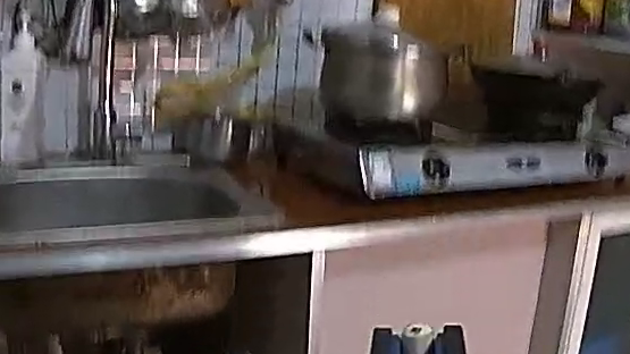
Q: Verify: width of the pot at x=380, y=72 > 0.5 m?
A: No.
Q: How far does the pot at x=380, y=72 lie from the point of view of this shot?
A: Approximately 1.25 m.
